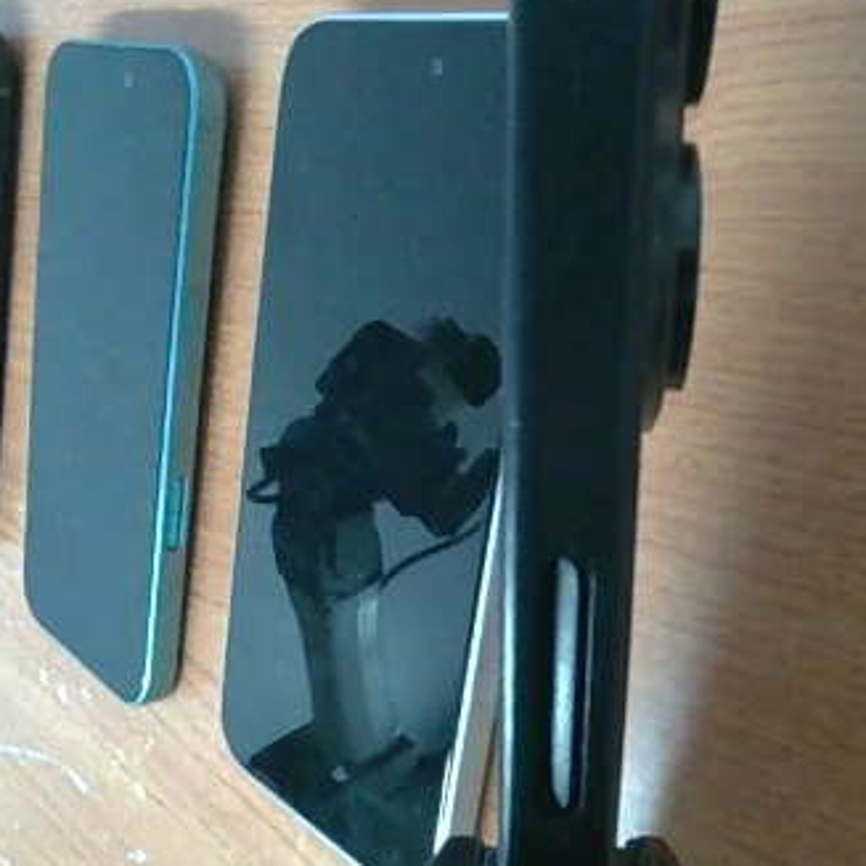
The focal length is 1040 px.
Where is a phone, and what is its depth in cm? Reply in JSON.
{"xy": [133, 115], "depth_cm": 21.8}
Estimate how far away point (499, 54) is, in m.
0.151
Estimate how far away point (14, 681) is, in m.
0.308
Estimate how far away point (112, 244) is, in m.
0.229
